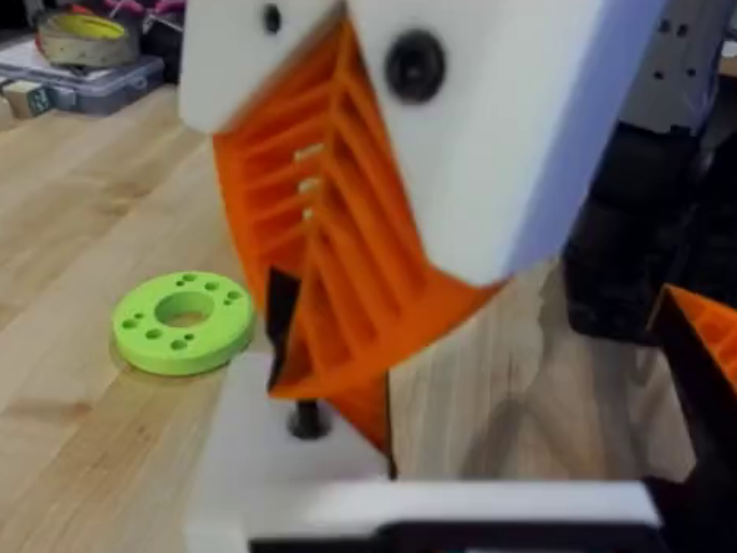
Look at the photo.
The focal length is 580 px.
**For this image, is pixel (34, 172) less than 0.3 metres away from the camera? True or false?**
False

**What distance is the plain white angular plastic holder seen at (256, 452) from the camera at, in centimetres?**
~15.1 centimetres

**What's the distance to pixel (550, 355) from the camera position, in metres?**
~0.406 metres

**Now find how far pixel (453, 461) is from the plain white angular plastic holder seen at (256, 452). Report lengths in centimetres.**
~20.3 centimetres

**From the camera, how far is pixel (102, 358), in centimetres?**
~37.3 centimetres

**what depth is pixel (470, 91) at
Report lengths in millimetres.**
~93 millimetres

